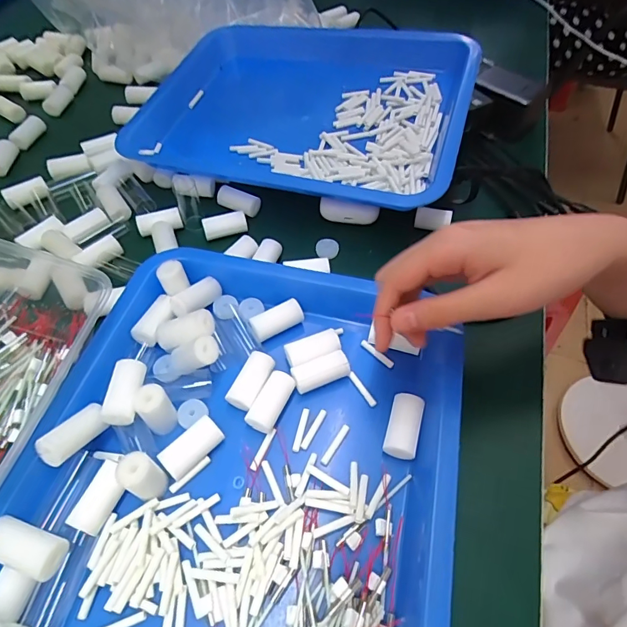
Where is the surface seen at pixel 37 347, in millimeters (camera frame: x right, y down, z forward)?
(-201, 25, 311)

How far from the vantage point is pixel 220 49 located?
53.7 cm

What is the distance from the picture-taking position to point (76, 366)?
31.1cm

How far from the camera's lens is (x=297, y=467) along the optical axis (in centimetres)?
28.3

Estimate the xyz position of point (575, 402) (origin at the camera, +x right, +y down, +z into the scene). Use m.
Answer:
(0.623, 0.211, 1.018)

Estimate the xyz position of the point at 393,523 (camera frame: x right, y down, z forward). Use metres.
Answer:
(0.049, 0.129, 0.262)

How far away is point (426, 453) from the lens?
29.2cm

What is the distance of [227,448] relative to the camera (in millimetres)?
292

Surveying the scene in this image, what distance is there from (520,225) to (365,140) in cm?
24.3

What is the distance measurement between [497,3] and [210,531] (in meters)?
0.89

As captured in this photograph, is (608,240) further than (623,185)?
No

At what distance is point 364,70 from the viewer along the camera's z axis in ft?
1.63

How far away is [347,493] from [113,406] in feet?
0.52

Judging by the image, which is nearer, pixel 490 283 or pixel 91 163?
pixel 490 283

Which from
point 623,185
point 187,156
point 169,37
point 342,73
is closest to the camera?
point 187,156

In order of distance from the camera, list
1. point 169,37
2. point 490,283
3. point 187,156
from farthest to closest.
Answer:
point 169,37 → point 187,156 → point 490,283

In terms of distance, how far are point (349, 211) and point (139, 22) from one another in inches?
16.56

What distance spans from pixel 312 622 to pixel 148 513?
11.4 cm

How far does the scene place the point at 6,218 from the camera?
0.41m

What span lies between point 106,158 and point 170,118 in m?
0.09

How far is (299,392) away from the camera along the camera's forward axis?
12.24 inches

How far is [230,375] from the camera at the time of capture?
316mm

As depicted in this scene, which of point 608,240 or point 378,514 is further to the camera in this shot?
point 378,514
